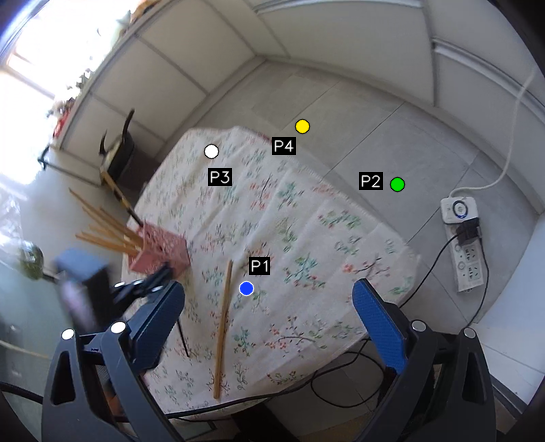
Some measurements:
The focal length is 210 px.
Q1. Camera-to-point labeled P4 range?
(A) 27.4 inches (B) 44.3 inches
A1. (A)

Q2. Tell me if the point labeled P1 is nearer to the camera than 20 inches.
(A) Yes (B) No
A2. (A)

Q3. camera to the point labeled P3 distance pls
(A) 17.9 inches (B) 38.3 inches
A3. (A)

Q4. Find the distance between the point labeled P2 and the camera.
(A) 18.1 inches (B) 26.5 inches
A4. (A)

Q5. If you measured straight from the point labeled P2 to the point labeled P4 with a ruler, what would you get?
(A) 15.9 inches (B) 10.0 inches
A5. (A)

